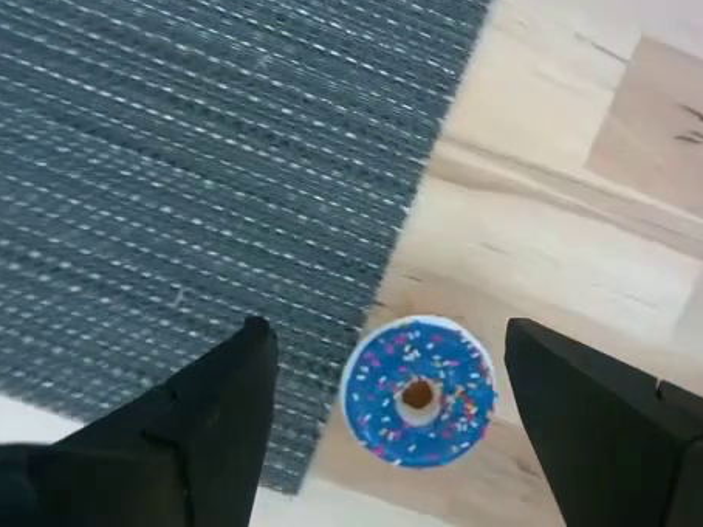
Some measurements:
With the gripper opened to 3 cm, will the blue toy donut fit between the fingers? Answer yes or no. no
